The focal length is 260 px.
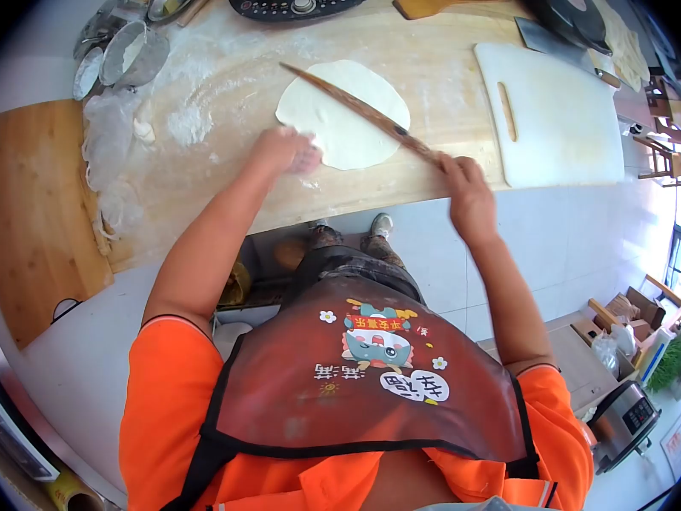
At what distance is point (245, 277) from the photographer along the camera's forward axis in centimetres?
115.8

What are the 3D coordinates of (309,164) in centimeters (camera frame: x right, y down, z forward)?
(-5.0, -15.2, 41.4)

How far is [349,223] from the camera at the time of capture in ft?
3.93

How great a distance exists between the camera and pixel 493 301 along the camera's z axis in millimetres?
348

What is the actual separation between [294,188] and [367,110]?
7.20 inches

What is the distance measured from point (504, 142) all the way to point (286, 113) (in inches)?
15.61

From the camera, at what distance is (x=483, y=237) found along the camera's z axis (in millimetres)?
344

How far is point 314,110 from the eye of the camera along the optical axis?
0.40 m

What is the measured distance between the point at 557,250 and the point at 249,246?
1.76 meters

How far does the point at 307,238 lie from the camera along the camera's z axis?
1.13 metres

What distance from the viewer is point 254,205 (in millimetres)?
336

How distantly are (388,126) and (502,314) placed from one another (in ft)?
1.13

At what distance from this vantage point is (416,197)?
1.471 ft

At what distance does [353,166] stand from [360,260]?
0.18 m

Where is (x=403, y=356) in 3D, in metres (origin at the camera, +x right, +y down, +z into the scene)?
(0.066, 0.104, 0.250)

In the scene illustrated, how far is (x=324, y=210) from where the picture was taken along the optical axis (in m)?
0.45

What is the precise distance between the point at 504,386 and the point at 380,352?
0.14m

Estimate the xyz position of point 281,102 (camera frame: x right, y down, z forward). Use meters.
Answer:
(-0.101, -0.269, 0.394)
